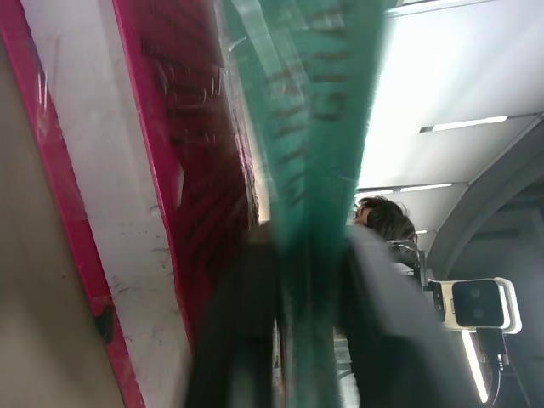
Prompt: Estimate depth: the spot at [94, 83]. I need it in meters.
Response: About 0.081 meters

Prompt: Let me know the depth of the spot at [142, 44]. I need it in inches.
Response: About 3.2 inches

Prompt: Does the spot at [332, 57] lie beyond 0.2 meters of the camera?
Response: No

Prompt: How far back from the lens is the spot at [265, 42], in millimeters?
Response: About 73 millimeters

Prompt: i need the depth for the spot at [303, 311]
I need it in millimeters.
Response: About 80 millimeters

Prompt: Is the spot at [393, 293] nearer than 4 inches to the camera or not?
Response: Yes

